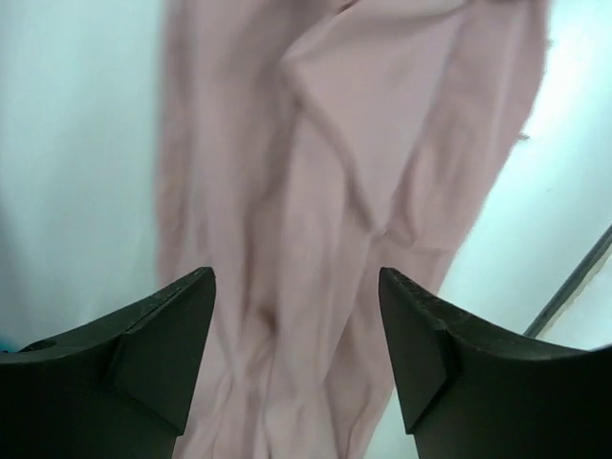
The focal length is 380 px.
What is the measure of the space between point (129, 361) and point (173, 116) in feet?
0.762

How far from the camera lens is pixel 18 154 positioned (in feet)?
0.964

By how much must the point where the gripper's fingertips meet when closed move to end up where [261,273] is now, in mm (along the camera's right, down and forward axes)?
(-33, 16, 159)

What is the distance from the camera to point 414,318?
0.101 m

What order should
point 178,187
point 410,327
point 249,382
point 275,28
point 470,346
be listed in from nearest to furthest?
point 470,346 → point 410,327 → point 275,28 → point 178,187 → point 249,382

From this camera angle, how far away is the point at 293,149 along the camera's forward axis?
27.5cm

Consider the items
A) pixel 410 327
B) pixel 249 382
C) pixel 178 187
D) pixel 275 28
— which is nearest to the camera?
pixel 410 327

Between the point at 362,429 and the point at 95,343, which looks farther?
the point at 362,429

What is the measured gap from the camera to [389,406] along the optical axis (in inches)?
13.45

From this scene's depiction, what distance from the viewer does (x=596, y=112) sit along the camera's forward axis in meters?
0.251

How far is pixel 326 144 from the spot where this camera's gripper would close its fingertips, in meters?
0.148

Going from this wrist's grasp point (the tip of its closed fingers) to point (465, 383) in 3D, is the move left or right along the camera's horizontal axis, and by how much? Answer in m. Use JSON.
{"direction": "right", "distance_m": 0.035}

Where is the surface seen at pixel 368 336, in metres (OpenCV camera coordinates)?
(0.051, 0.086, 0.318)

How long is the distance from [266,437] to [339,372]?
0.108m

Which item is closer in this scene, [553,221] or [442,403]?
[442,403]

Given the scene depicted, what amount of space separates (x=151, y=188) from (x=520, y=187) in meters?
0.279

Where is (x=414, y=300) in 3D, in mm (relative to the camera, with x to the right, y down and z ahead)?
(29, 18, 104)

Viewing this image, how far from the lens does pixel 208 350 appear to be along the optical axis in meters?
0.337

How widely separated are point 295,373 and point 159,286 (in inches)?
5.61

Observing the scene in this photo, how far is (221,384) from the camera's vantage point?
1.142 ft

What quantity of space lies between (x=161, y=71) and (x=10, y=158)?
5.78 inches

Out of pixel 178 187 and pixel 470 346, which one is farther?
pixel 178 187

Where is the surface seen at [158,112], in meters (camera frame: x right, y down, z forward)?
(-0.111, -0.090, 0.275)

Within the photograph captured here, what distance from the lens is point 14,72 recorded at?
0.899 feet

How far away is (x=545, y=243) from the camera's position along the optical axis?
281mm

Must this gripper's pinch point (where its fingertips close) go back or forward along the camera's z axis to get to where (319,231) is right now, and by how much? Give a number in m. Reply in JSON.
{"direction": "forward", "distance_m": 0.144}

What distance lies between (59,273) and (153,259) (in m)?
0.090
